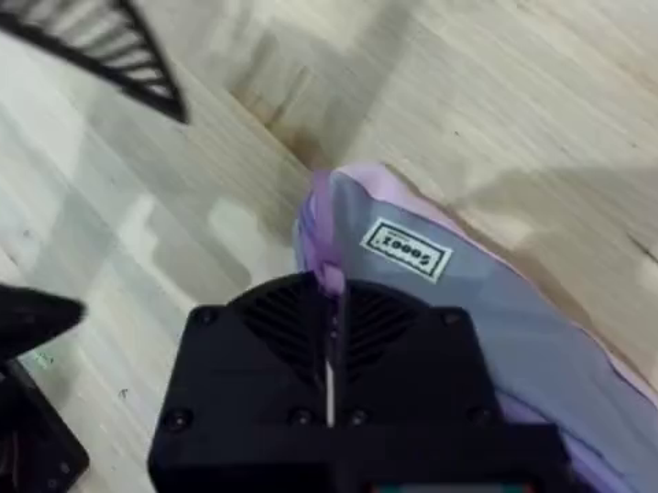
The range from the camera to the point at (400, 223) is 0.245 m.
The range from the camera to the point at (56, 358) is 0.399 m.
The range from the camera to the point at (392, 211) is 0.251 m.
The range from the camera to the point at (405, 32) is 0.284 m.
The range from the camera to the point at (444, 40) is 0.277 m.
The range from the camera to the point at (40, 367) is 0.406 m.
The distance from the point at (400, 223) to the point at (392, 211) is 0.010 m.
